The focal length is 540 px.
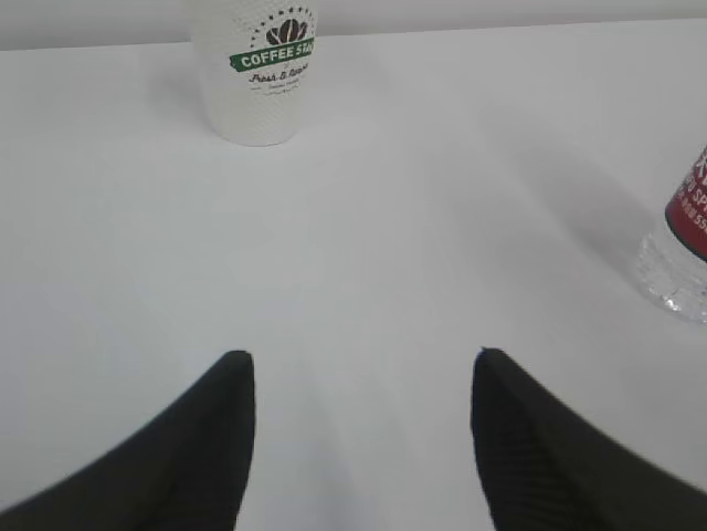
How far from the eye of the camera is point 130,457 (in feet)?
0.254

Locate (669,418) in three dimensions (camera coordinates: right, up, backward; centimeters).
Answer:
(13.1, -7.1, -22.8)

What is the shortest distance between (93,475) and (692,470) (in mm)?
223

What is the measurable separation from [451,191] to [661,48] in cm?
34.9

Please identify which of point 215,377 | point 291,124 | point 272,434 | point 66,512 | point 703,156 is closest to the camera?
point 66,512

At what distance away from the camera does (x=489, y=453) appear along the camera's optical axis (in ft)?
0.350

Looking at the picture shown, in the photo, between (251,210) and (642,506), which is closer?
(642,506)

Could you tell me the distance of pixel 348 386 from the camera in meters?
0.222

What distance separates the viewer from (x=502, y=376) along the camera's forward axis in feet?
0.337

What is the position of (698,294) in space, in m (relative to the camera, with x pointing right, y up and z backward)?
(0.167, -0.023, -0.265)

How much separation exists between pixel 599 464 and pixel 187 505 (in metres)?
0.058

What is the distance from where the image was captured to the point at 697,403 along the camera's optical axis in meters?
0.235

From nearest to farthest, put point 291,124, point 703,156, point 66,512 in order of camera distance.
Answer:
point 66,512, point 703,156, point 291,124

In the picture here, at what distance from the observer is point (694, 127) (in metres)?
0.417

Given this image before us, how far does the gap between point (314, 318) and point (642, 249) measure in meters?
0.180

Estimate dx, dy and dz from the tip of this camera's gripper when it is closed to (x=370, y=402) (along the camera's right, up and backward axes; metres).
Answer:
(0.005, -0.030, -0.097)

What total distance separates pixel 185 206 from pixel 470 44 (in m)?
0.314

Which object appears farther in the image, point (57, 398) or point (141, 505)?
point (57, 398)

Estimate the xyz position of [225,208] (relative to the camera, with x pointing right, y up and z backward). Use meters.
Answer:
(-0.069, 0.021, -0.293)

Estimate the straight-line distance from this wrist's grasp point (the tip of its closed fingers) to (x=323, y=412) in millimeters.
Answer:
98

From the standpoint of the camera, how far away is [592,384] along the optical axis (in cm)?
23.6

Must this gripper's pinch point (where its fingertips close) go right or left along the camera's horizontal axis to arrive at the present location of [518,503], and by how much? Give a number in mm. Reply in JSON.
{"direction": "right", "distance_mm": 26}

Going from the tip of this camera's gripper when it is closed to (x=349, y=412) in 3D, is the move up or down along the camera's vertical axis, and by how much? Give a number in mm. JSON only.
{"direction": "down", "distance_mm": 33}

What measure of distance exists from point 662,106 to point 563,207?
0.184 metres

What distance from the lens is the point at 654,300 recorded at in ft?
0.911

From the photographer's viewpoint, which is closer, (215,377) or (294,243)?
(215,377)

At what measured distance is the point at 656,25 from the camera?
56.9 centimetres
